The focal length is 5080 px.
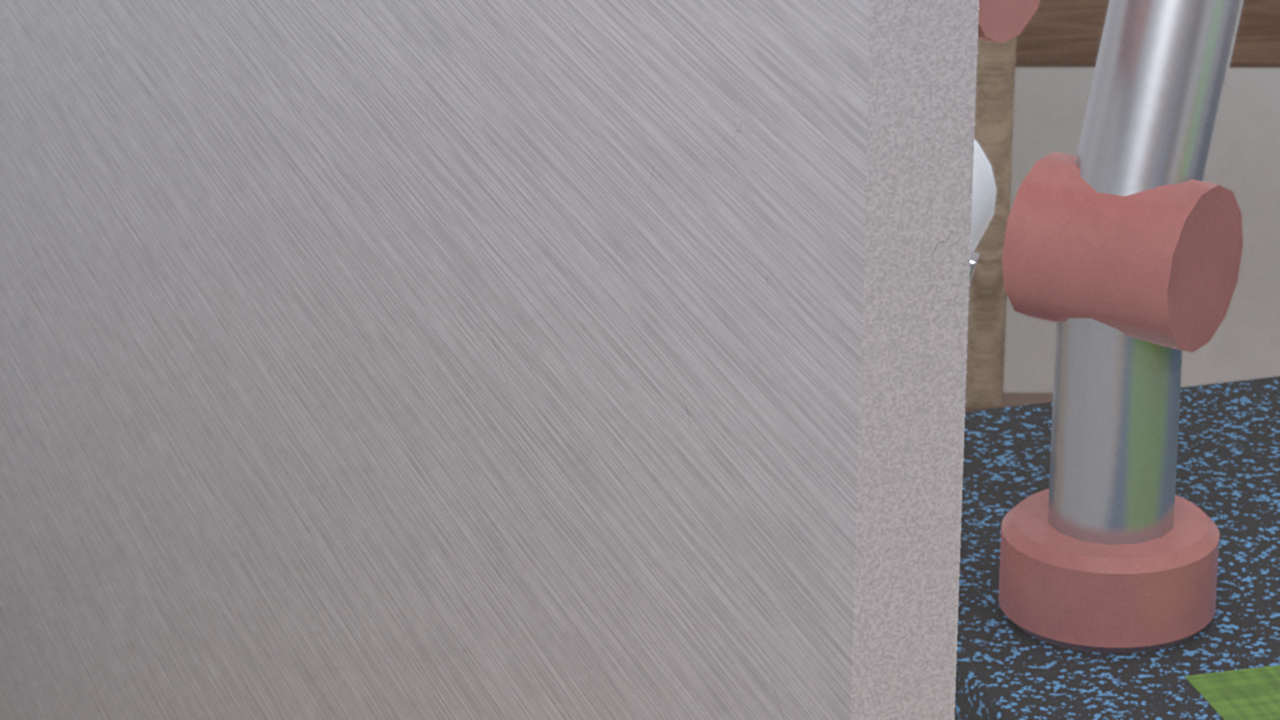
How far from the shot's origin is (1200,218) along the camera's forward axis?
5.481ft

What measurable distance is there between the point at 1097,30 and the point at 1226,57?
1468 mm

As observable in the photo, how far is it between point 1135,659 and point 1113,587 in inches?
1.08

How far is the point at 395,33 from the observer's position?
1177 mm

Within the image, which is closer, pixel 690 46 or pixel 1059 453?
pixel 690 46

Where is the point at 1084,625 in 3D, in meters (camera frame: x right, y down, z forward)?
(0.149, 0.089, 1.708)

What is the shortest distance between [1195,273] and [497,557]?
584mm

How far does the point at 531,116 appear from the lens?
1.07 meters

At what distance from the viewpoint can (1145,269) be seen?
166.3 centimetres

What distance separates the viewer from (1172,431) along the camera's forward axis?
170.9 cm

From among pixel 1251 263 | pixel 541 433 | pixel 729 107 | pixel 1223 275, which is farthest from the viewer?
pixel 1251 263

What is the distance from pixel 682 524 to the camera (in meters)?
1.00

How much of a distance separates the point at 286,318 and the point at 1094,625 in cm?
47.2

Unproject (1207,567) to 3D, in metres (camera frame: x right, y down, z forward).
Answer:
(0.192, 0.070, 1.717)

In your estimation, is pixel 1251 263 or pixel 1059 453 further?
pixel 1251 263

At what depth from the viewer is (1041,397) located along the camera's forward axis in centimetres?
324.1

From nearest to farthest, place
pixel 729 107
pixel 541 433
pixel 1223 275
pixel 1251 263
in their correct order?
pixel 729 107 → pixel 541 433 → pixel 1223 275 → pixel 1251 263

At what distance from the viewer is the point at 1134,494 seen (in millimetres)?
1707

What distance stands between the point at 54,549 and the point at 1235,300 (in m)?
2.68

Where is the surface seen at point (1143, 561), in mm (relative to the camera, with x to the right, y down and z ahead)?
(169, 67, 1702)

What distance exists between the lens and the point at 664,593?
1017 millimetres
